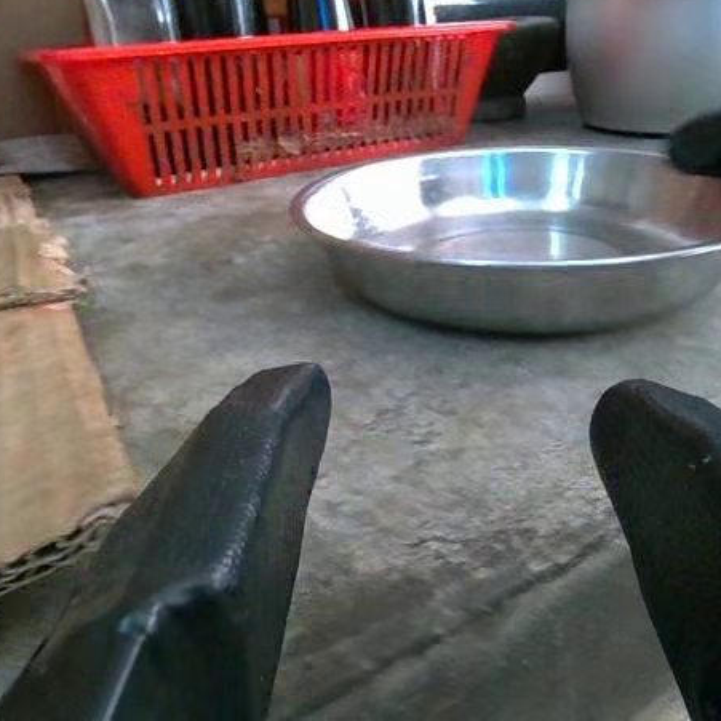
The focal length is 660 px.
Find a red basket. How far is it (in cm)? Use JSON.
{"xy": [210, 112], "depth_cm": 37.9}
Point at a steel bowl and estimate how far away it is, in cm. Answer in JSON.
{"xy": [497, 240], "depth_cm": 27.2}
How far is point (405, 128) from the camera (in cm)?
46.3
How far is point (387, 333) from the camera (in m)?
0.203
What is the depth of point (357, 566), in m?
0.117
